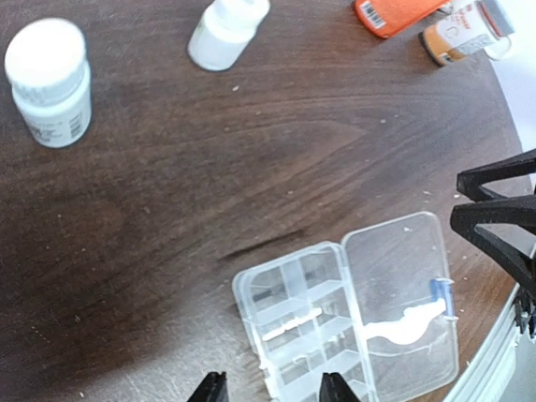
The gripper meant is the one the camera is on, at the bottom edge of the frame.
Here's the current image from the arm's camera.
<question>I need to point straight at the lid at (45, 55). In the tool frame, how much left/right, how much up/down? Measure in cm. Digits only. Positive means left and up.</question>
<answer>7.5, 10.6</answer>
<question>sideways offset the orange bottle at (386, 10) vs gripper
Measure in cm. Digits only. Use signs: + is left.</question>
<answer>-10.0</answer>
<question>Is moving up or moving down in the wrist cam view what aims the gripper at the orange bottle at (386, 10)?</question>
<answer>up</answer>
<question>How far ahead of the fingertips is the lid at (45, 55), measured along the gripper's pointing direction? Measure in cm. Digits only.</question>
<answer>2.7</answer>
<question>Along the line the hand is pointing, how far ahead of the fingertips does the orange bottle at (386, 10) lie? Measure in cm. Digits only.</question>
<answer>22.2</answer>
